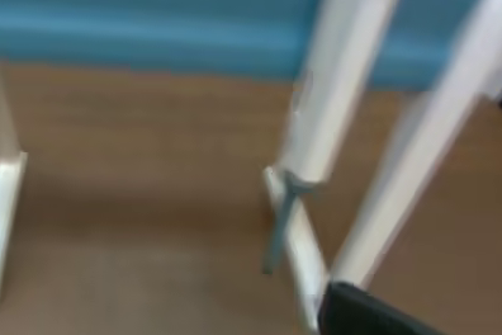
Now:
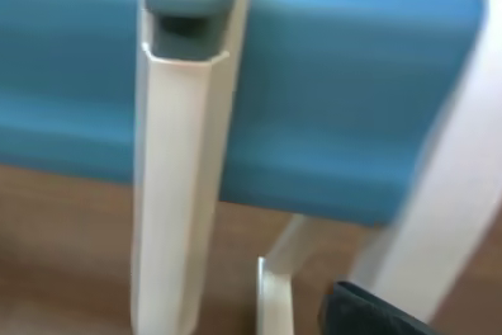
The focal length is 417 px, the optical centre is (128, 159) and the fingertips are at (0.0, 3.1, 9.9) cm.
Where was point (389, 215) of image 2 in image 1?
[429, 83]
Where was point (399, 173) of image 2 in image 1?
[439, 56]
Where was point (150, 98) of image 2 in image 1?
[363, 0]
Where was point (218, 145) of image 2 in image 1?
[382, 32]
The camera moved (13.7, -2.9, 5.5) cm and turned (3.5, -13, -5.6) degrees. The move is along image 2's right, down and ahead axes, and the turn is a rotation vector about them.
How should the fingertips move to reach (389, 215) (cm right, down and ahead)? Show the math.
In image 1: (429, 83)
Lens distortion: small
Without the rotation = (429, 83) rotated by (-3.5, 13, 5.6) degrees = (608, 136)
Shift in x = 608 − 389 = 219 px
Pixels from centre = 608 − 128 = 480 px
Depth = (focal length × move right − pixels from centre × move ahead) ÷ shift = (417 × 13.7 − 480 × 5.5) ÷ 219 = (5712.9 − 2640) ÷ 219 = 3072.9 ÷ 219 = 14.0 cm
Right of the camera = (x − centre x) × depth ÷ focal length = (389 − 128) × 14.0 ÷ 417 = 8.8 cm
Down from the camera = (y − centre y) × depth ÷ focal length = (215 − 159) × 14.0 ÷ 417 = 1.9 cm
Offset = (right, down, depth) − fingertips = (8.8, 1.9, 14.0) − (0.0, 3.1, 9.9) = (8.8, -1.2, 4.1) cm
Is that point where the fingertips would close? no
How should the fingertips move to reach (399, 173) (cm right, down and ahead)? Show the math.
In image 1: (439, 56)
Lens distortion: small
Without the rotation = (439, 56) rotated by (-3.5, 13, 5.6) degrees = (624, 104)
Shift in x = 624 − 399 = 225 px
Pixels from centre = 624 − 128 = 496 px
Depth = (focal length × move right − pixels from centre × move ahead) ÷ shift = (417 × 13.7 − 496 × 5.5) ÷ 225 = (5712.9 − 2728) ÷ 225 = 2984.9 ÷ 225 = 13.3 cm
Right of the camera = (x − centre x) × depth ÷ focal length = (399 − 128) × 13.3 ÷ 417 = 8.6 cm
Down from the camera = (y − centre y) × depth ÷ focal length = (173 − 159) × 13.3 ÷ 417 = 0.4 cm
Offset = (right, down, depth) − fingertips = (8.6, 0.4, 13.3) − (0.0, 3.1, 9.9) = (8.6, -2.7, 3.4) cm
Is that point where the fingertips would close? no
